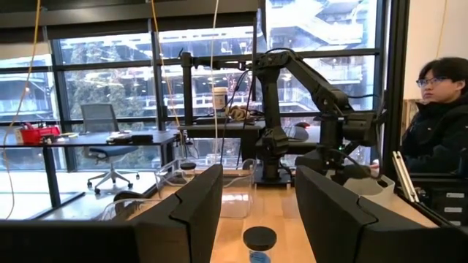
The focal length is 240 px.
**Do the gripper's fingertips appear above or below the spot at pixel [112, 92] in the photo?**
In the photo, the gripper's fingertips are below the spot at pixel [112, 92].

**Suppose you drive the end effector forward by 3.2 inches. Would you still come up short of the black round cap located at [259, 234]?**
Yes.

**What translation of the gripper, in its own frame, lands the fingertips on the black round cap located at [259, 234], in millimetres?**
You'd move 21 millimetres to the right, 191 millimetres down and 166 millimetres forward.

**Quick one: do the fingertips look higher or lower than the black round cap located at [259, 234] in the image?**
The fingertips are higher in the image.

